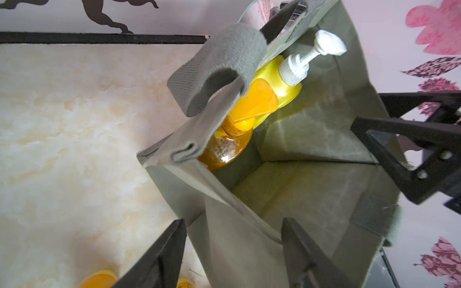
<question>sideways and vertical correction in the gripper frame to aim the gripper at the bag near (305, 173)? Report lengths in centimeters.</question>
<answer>The alignment correction needed for the bag near (305, 173) in the end effector's frame is 12.4 centimeters right and 8.5 centimeters down.</answer>
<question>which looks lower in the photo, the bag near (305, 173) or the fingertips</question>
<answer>The fingertips are lower in the photo.</answer>
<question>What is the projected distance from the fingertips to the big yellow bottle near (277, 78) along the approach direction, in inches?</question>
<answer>6.4 inches more.</answer>
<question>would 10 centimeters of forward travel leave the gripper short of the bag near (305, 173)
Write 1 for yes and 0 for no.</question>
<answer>1</answer>
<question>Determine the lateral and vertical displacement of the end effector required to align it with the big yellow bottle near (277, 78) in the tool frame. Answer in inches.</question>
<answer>Move the gripper 2.4 inches right and 2.3 inches up.</answer>
